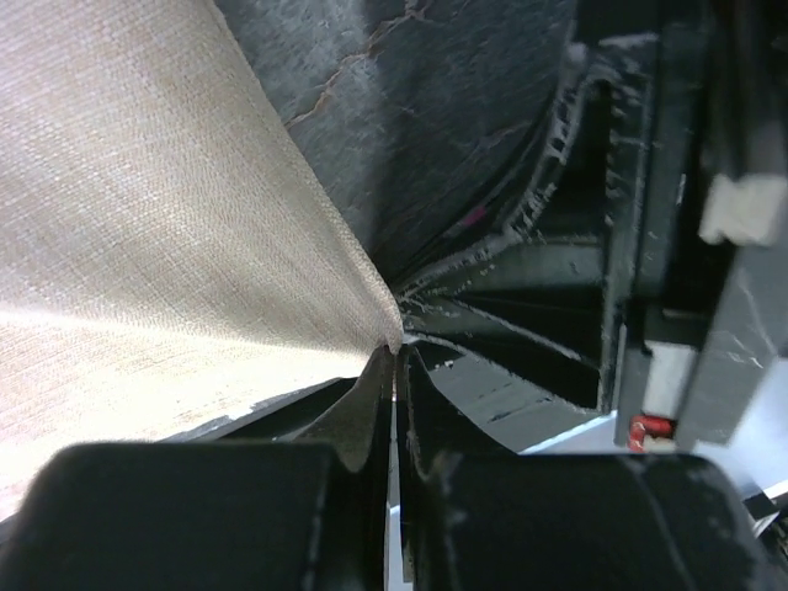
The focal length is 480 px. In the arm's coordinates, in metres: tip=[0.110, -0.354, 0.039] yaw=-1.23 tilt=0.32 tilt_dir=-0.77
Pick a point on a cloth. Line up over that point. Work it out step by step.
Cloth: at (187, 282)
Going straight down, the gripper lands at: (386, 332)
Offset right in the image ~ -0.057 m
Offset up in the image ~ 0.019 m
Image right, in the arm's axes = (cos(yaw), sin(yaw)) = (cos(-1.23), sin(-1.23)) = (0.334, -0.942)
Image up, in the arm's axes = (-sin(yaw), cos(yaw)) = (0.942, 0.334)
Move = offset right * image right + offset up * image up = -0.057 * (0.334, -0.942) + 0.019 * (0.942, 0.334) = (-0.001, 0.060) m
Goal = tip + move = (0.110, -0.354) + (-0.001, 0.060) = (0.109, -0.294) m
Distance to move = sqrt((-0.001)**2 + 0.060**2) = 0.060 m
Lined up to begin with (within 0.02 m)? 0.060 >= 0.02, so no
